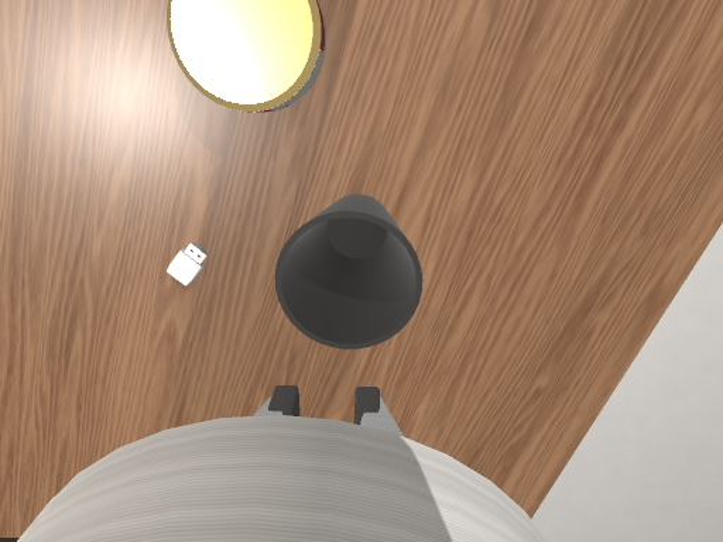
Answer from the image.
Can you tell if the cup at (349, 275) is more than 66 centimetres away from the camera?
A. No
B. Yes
A

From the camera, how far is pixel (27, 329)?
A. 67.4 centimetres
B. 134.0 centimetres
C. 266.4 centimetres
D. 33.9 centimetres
D

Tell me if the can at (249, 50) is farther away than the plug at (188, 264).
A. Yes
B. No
B

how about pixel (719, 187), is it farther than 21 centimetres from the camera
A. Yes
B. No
A

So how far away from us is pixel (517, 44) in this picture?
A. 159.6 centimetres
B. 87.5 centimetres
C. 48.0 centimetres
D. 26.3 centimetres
D

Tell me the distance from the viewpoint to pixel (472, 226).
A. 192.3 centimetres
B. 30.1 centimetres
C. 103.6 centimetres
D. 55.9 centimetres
B

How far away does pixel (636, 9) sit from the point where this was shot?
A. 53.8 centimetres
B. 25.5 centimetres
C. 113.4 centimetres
B

